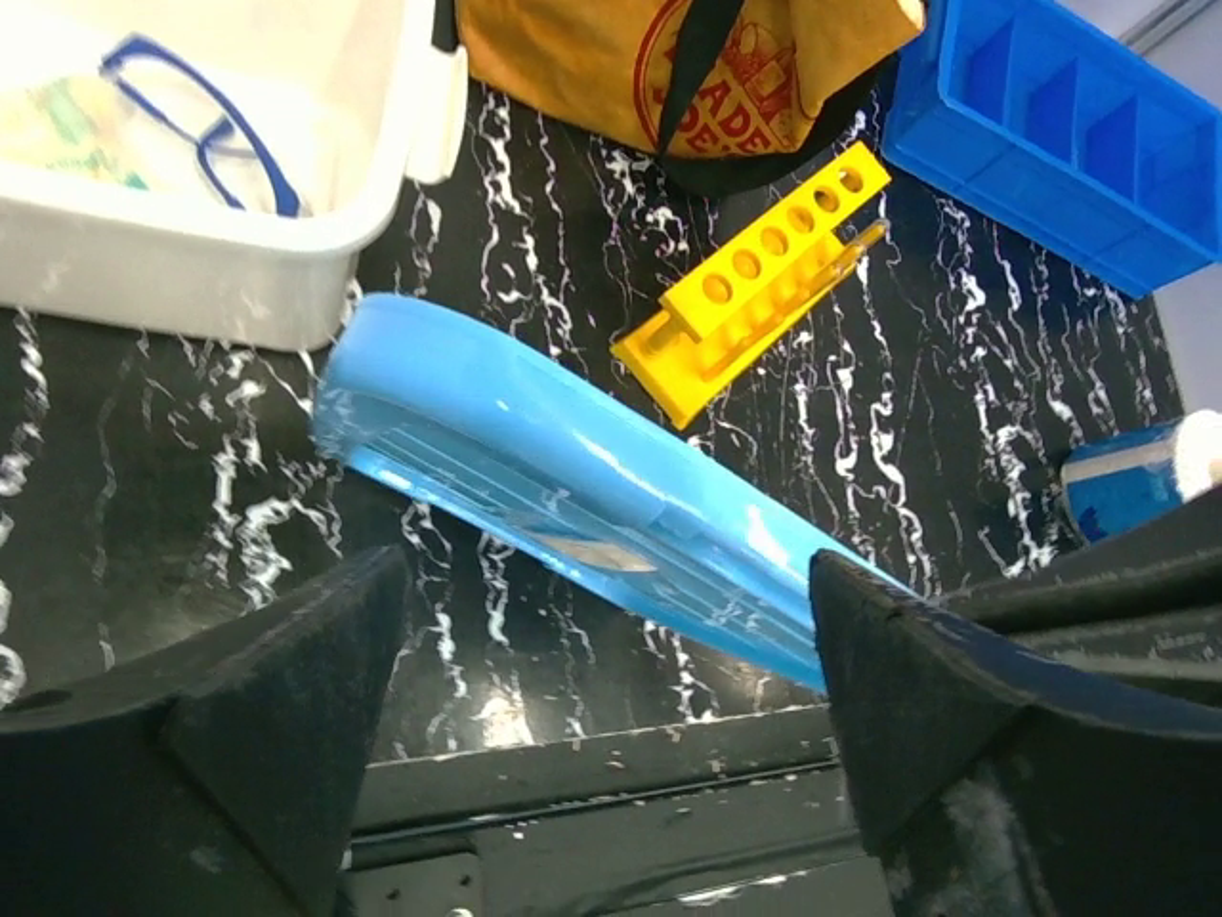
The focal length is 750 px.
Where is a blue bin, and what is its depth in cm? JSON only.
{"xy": [1028, 115], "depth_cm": 77.9}
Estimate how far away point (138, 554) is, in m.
0.416
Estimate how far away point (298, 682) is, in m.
0.099
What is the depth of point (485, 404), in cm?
14.9
